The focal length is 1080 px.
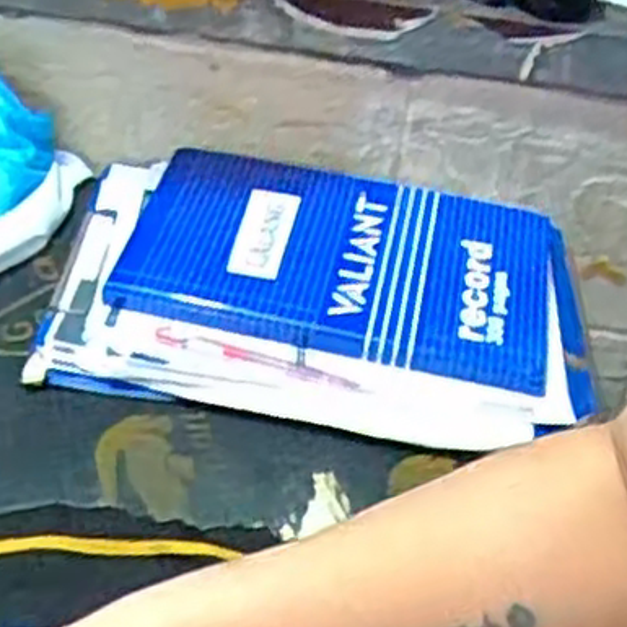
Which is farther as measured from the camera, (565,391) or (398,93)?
(398,93)

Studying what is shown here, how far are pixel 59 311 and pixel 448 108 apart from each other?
313 mm

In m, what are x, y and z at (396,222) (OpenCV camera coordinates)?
(0.060, -0.066, 0.779)

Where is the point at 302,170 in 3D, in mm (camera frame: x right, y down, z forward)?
(-9, -108, 811)

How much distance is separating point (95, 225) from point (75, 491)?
0.787 ft

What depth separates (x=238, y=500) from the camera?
2.001 feet

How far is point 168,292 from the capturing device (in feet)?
2.301

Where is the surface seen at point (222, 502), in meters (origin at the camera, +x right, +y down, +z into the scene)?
(-0.051, 0.105, 0.611)

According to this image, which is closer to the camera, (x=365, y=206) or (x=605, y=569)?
(x=605, y=569)

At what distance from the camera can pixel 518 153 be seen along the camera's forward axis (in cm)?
80.5

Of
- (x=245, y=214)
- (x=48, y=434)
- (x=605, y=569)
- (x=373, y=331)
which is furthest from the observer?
(x=245, y=214)

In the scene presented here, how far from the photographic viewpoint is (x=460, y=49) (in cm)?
74.5

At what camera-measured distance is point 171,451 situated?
0.632m

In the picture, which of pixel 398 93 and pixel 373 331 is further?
pixel 398 93

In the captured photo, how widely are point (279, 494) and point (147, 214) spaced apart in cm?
24.3

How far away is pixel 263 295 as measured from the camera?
706mm

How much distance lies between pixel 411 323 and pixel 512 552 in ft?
1.033

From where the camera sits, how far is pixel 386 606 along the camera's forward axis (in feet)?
1.307

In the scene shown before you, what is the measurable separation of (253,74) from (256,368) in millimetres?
242

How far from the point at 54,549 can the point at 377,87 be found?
401 millimetres

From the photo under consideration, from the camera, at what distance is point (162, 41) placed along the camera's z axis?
76.9 centimetres

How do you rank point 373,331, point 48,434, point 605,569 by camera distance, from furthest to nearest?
point 373,331
point 48,434
point 605,569

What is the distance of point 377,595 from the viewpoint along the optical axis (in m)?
0.400
